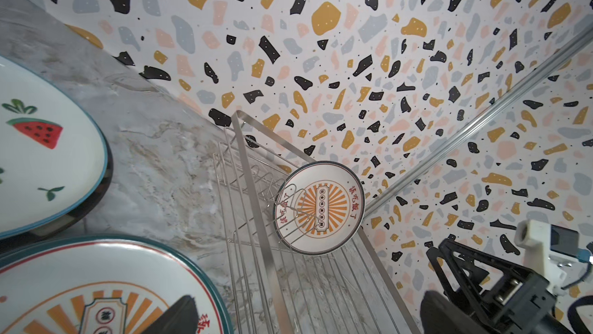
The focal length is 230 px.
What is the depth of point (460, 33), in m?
0.613
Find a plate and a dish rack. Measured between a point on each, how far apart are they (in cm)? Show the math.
Plate: at (320, 207), depth ≈ 43.9 cm
Dish rack: at (322, 315), depth ≈ 40.8 cm
Difference in the image plane ≈ 17.6 cm
Depth difference = 43.9 - 40.8 = 3.1 cm
Straight-line distance = sqrt(difference in the image plane^2 + depth difference^2) = sqrt(17.6^2 + 3.1^2) = 17.9 cm
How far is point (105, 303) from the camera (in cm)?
17.8
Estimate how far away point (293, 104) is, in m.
0.608
